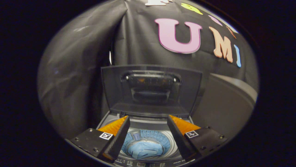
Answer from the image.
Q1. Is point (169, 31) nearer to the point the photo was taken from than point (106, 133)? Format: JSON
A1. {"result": false}

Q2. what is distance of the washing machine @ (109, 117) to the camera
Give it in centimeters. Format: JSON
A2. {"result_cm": 27.4}

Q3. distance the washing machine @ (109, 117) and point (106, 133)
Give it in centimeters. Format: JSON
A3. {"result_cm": 25.0}

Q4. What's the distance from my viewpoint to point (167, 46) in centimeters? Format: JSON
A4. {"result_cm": 35.0}

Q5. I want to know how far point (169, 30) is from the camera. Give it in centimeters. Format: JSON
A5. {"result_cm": 30.5}

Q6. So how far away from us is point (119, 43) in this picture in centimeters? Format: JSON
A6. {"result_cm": 35.7}

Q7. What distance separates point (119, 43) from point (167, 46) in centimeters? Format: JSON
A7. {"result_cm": 27.9}

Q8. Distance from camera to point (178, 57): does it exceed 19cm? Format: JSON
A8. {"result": true}

